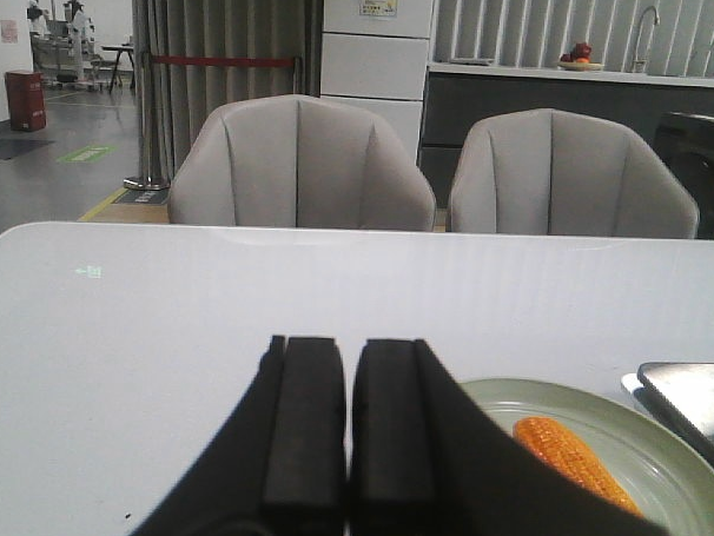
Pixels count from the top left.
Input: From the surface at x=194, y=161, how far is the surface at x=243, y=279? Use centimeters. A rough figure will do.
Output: About 43 cm, straight-line.
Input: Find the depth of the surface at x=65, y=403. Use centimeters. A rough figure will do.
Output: About 44 cm from the camera.
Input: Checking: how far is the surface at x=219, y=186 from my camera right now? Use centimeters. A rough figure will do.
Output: Approximately 105 cm.
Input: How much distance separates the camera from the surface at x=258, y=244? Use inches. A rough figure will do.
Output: Approximately 31 in.
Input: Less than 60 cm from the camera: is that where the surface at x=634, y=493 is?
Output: yes
